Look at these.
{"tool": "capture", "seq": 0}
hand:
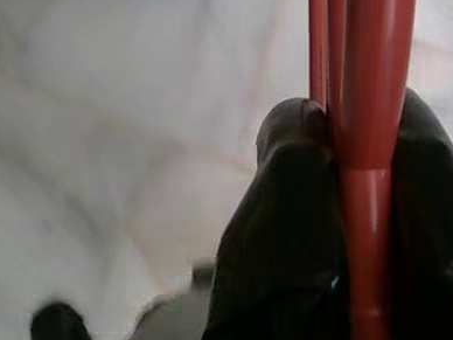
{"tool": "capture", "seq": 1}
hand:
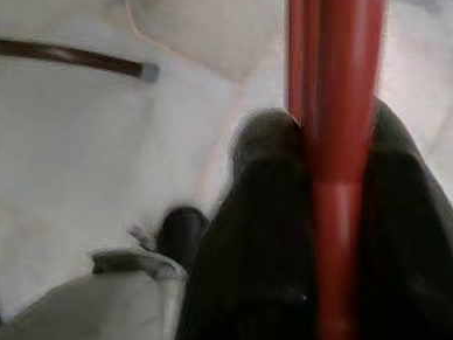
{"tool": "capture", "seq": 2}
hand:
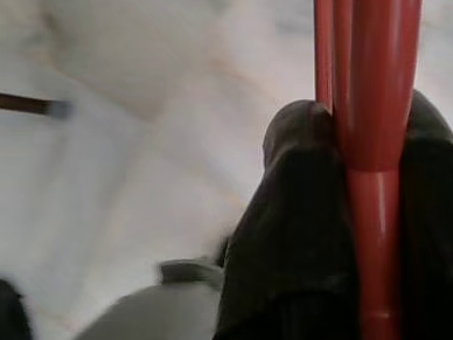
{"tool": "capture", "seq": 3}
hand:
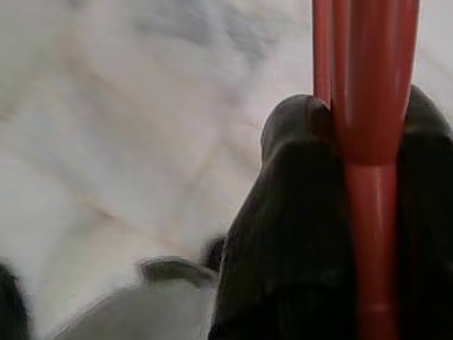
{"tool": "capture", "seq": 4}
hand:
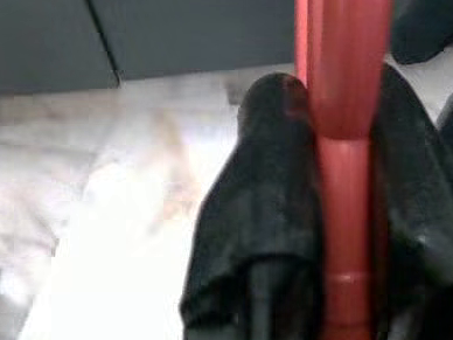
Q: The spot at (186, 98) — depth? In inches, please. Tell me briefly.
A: About 39.4 inches.
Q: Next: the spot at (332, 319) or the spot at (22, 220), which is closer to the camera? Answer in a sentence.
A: That would be the spot at (332, 319).
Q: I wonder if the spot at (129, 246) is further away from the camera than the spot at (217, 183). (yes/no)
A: yes
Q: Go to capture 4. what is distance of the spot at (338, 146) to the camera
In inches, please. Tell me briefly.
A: Estimated at 2.5 inches.
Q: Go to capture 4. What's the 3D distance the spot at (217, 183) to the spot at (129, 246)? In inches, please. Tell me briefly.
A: Best guess: 32.1 inches.
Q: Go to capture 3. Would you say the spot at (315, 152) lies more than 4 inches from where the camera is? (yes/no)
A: no
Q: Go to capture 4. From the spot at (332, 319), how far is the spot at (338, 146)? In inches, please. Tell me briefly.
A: About 0.9 inches, straight-line.
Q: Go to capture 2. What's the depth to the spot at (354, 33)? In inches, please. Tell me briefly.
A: Roughly 2.3 inches from the viewpoint.
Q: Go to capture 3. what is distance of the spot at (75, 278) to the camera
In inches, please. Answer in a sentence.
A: The depth is 26.4 inches.
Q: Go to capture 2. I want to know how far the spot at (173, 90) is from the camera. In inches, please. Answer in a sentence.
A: I'd say 26.1 inches.
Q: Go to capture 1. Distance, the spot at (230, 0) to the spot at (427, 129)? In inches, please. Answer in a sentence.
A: They're about 13.1 inches apart.
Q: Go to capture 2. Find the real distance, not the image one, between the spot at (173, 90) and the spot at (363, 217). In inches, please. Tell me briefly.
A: Just about 24.3 inches.
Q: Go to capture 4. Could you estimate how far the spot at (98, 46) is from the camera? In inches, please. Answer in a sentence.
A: It's 26.1 inches away.
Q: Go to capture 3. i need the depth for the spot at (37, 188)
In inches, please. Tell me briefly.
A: Estimated at 26.7 inches.
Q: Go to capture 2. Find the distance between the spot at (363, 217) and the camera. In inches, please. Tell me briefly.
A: 2.5 inches from the camera.
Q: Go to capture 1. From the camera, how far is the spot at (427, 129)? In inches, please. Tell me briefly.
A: Depth: 25.1 inches.
